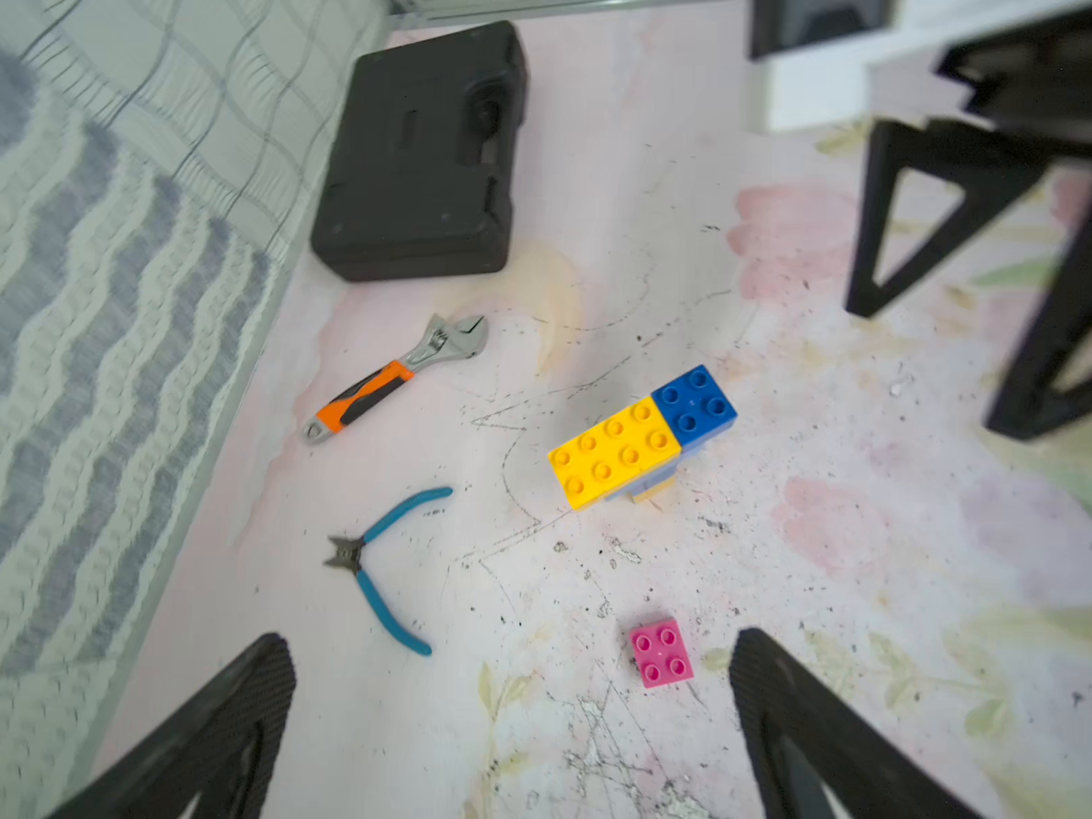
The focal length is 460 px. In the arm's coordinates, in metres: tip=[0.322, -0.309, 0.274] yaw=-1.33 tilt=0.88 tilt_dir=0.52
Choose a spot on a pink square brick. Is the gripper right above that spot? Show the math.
Pink square brick: pixel (659, 643)
Where the gripper would land: (626, 606)
Error right in the image ≈ 0.021 m
Error up in the image ≈ -0.021 m
Image right, in the arm's axes = (cos(yaw), sin(yaw)) = (cos(-1.33), sin(-1.33)) = (0.238, -0.971)
Image up, in the arm's axes = (-sin(yaw), cos(yaw)) = (0.971, 0.238)
Move = error right × image right + error up × image up = 0.021 × (0.238, -0.971) + (-0.021) × (0.971, 0.238) = (-0.015, -0.025) m
Target = tip + move = (0.322, -0.309) + (-0.015, -0.025) = (0.307, -0.334) m
Distance to move = √((-0.015)² + (-0.025)²) = 0.029 m
Lined up (within 0.02 m)? 0.029 ≥ 0.02, so no
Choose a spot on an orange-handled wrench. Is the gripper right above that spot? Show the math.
Orange-handled wrench: pixel (450, 342)
Where the gripper would land: (626, 606)
Error right in the image ≈ -0.136 m
Error up in the image ≈ 0.206 m
Image right, in the arm's axes = (cos(yaw), sin(yaw)) = (cos(-1.33), sin(-1.33)) = (0.238, -0.971)
Image up, in the arm's axes = (-sin(yaw), cos(yaw)) = (0.971, 0.238)
Move = error right × image right + error up × image up = -0.136 × (0.238, -0.971) + 0.206 × (0.971, 0.238) = (0.168, 0.181) m
Target = tip + move = (0.322, -0.309) + (0.168, 0.181) = (0.490, -0.128) m
Distance to move = √(0.168² + 0.181²) = 0.247 m
Lined up (within 0.02 m)? 0.247 ≥ 0.02, so no
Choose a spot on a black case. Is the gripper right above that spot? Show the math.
Black case: pixel (413, 214)
Where the gripper would land: (626, 606)
Error right in the image ≈ -0.149 m
Error up in the image ≈ 0.300 m
Image right, in the arm's axes = (cos(yaw), sin(yaw)) = (cos(-1.33), sin(-1.33)) = (0.238, -0.971)
Image up, in the arm's axes = (-sin(yaw), cos(yaw)) = (0.971, 0.238)
Move = error right × image right + error up × image up = -0.149 × (0.238, -0.971) + 0.300 × (0.971, 0.238) = (0.256, 0.216) m
Target = tip + move = (0.322, -0.309) + (0.256, 0.216) = (0.578, -0.093) m
Distance to move = √(0.256² + 0.216²) = 0.335 m
Lined up (within 0.02 m)? 0.335 ≥ 0.02, so no
